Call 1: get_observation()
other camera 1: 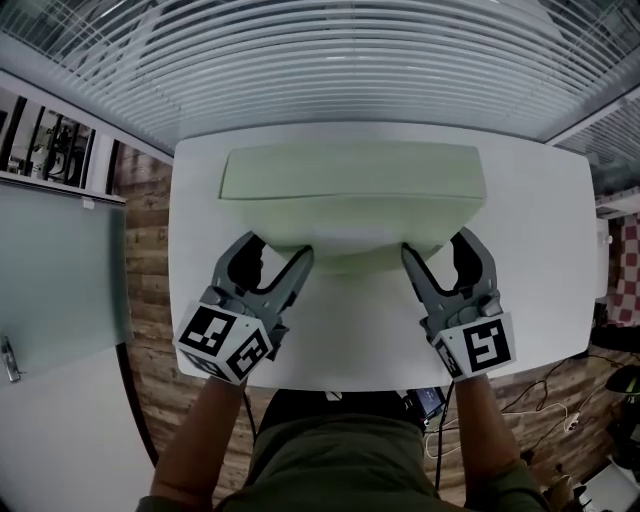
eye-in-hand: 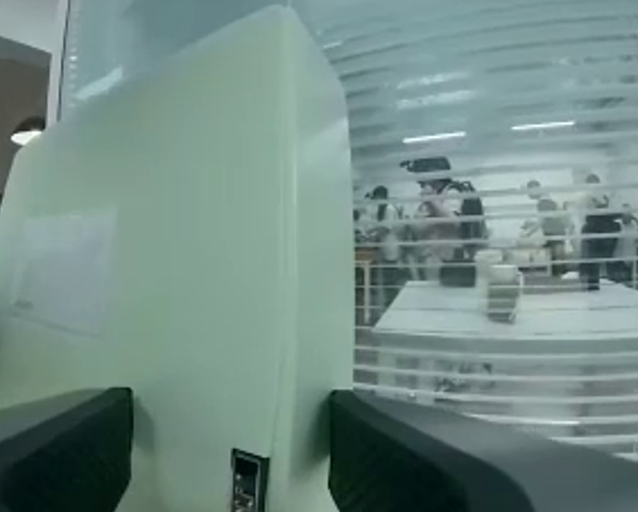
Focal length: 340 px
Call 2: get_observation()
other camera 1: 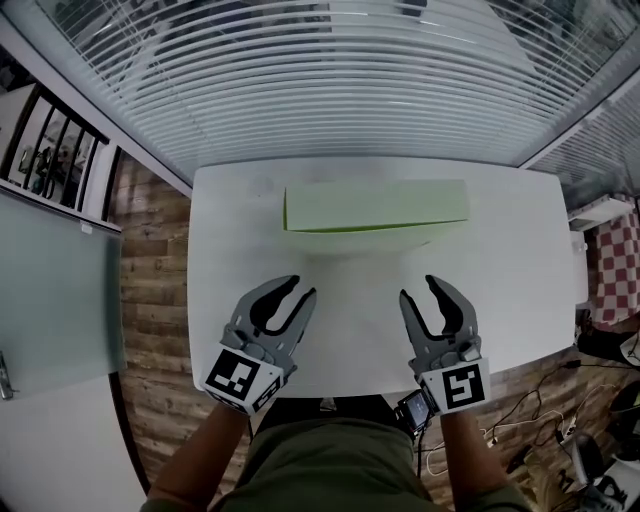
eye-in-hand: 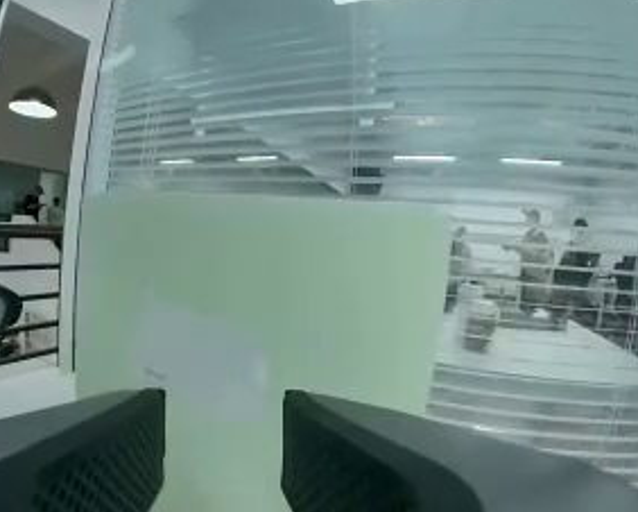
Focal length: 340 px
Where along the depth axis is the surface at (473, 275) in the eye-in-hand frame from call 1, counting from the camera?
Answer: 348 millimeters.
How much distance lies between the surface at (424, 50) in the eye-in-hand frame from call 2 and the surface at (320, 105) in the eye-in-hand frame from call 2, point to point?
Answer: 160 millimeters.
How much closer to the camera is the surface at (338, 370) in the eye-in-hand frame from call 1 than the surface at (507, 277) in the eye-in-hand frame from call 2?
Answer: 308 millimeters.
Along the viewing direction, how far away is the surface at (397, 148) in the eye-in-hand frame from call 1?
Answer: 361 millimeters.
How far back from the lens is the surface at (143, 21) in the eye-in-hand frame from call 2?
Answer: 542 millimeters.
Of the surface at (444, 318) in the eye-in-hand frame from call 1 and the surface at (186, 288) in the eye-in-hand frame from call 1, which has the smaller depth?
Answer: The surface at (186, 288) in the eye-in-hand frame from call 1.
